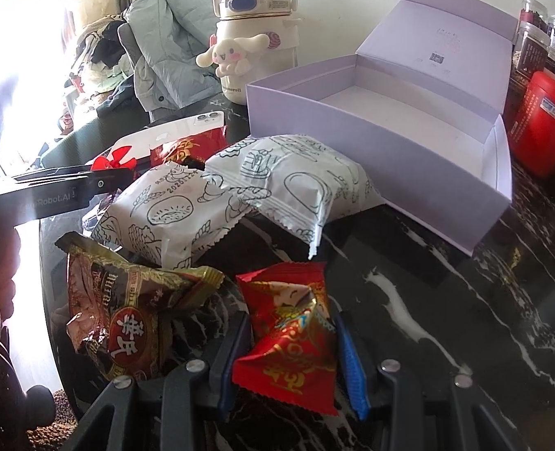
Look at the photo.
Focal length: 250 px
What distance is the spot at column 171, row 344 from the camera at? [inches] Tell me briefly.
The spot at column 171, row 344 sits about 4.4 inches away.
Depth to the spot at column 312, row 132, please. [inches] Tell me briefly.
Approximately 7.4 inches.
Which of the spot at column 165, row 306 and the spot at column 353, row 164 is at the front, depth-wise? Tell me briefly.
The nearer one is the spot at column 165, row 306.
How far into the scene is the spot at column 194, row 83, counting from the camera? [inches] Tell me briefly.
25.3 inches from the camera.
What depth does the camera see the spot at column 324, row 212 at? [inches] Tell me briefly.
Approximately 4.4 inches.
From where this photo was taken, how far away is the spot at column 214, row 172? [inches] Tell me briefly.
5.5 inches or so.
